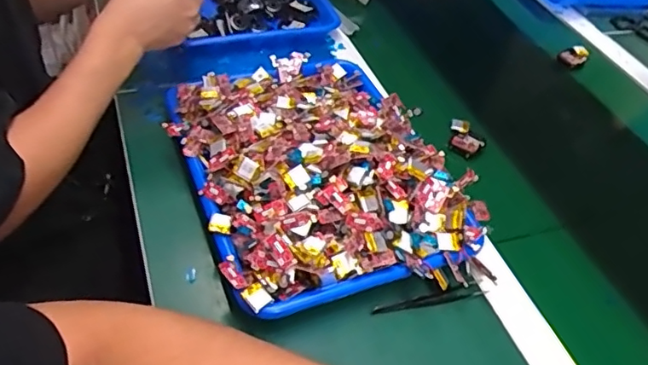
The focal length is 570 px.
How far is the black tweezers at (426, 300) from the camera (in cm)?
53.6
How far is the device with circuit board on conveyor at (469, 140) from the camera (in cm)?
70.1
